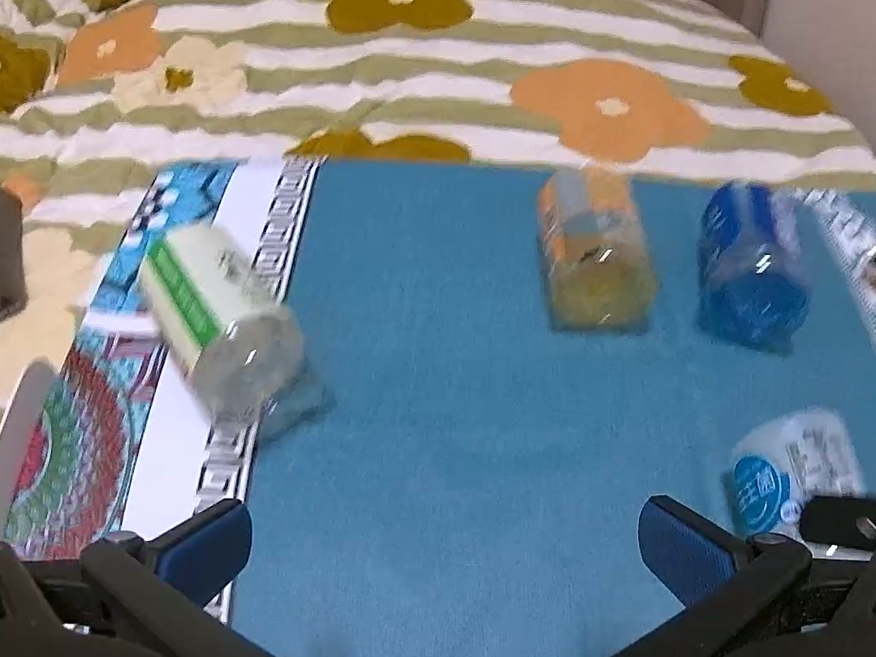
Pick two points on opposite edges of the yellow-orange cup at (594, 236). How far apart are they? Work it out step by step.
Actual size: about 9.4 cm
Edges: (586, 167), (607, 331)
Size in the image = sqrt((607 - 586)^2 + (331 - 167)^2) = 165 px
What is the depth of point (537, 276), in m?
0.357
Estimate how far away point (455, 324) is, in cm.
33.5
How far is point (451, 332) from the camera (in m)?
0.332
